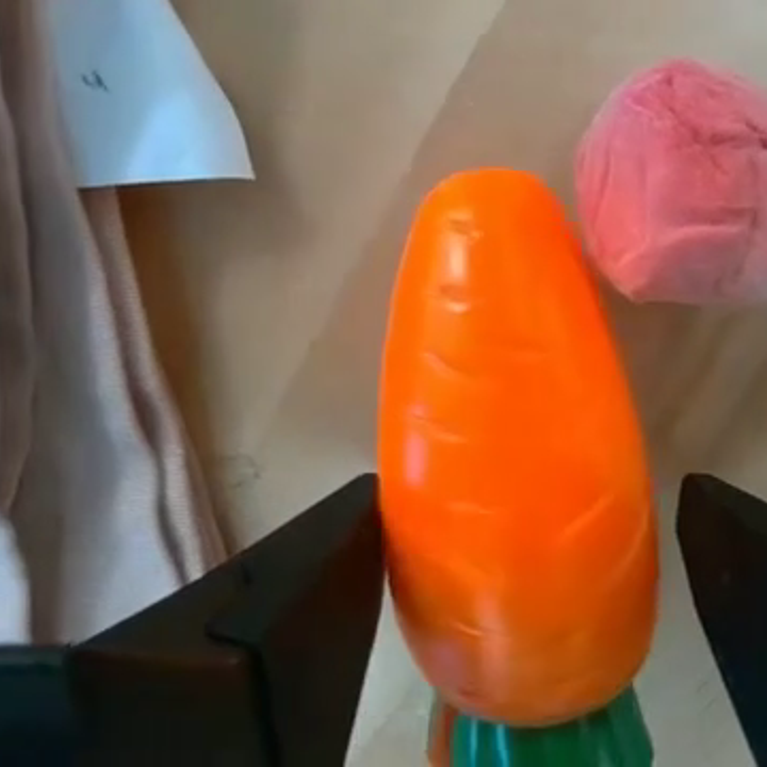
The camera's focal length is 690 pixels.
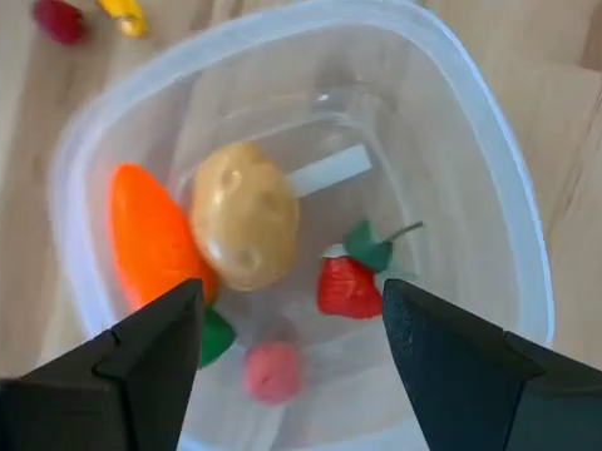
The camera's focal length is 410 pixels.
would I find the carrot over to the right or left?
Left.

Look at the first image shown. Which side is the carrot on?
Right.

